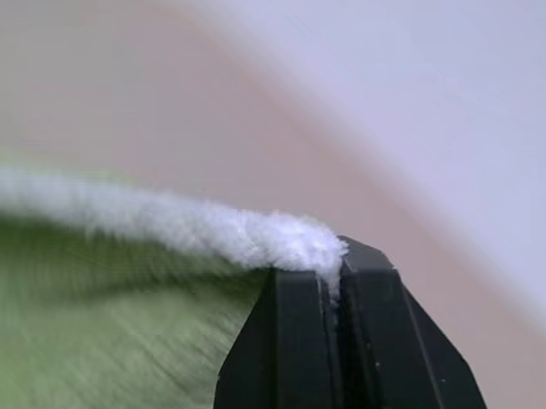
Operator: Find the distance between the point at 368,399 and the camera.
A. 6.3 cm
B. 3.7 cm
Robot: A.
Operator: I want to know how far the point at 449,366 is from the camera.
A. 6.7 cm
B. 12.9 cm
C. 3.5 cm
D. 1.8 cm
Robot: A.
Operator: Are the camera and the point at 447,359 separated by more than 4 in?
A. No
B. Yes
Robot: A.
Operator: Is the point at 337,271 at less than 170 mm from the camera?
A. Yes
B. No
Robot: A.
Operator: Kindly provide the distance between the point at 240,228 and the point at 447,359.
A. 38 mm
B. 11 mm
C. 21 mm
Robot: A.
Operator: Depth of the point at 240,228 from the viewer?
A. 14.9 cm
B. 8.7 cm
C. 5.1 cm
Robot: B.
